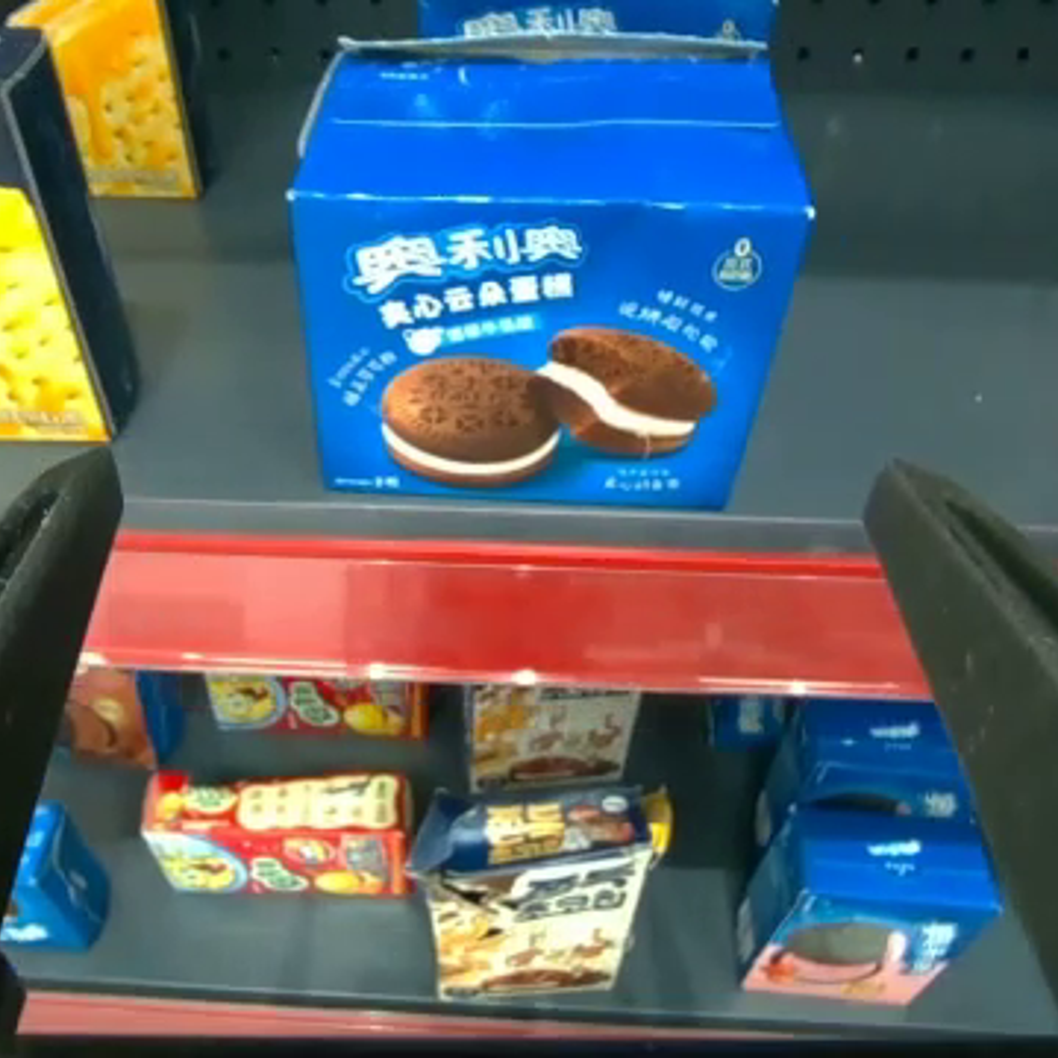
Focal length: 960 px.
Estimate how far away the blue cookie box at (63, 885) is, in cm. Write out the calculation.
True size ≈ 7.4 cm
Edges: (46, 948), (79, 829)
Apparent size = √((79 − 46)² + (948 − 829)²) = 123 px
Distance = focal length × true size / apparent size = 960 × 7.4 / 123 = 57.8 cm
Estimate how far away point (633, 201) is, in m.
0.199
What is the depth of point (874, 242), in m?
0.352
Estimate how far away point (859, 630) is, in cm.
25.9
